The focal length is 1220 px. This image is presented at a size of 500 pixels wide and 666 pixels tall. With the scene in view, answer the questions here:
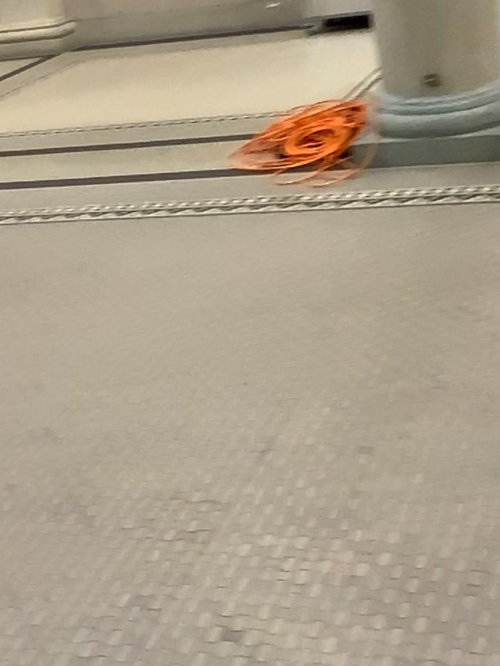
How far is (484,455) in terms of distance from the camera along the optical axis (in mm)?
2921

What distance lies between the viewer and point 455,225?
4.40 meters

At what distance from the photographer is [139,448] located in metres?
3.24

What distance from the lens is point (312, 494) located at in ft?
9.47

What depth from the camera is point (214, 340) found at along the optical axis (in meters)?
3.83

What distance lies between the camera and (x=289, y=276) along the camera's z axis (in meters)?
4.22

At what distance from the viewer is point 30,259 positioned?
4835 mm

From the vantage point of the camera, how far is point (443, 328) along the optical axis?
11.9 ft

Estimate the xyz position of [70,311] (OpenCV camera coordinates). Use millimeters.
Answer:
(-619, -77, 4249)

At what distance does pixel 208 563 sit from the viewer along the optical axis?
2.69 metres

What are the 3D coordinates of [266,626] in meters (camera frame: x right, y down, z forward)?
(0.03, 0.56, 2.46)
